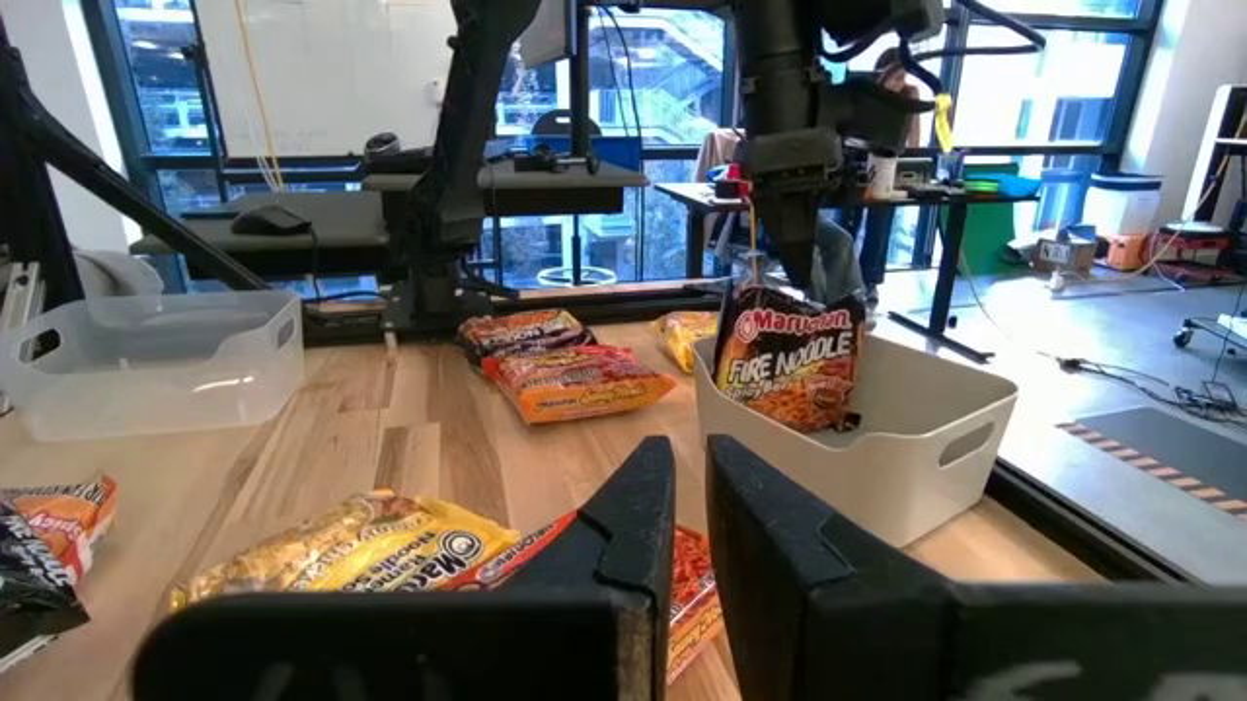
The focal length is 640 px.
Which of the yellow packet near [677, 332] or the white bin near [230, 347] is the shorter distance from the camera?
That would be the white bin.
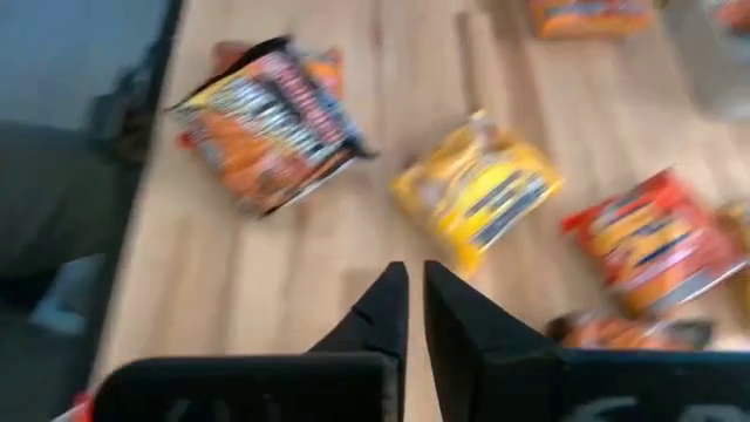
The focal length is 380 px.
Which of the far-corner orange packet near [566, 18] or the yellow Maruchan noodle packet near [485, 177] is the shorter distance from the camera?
That would be the yellow Maruchan noodle packet.
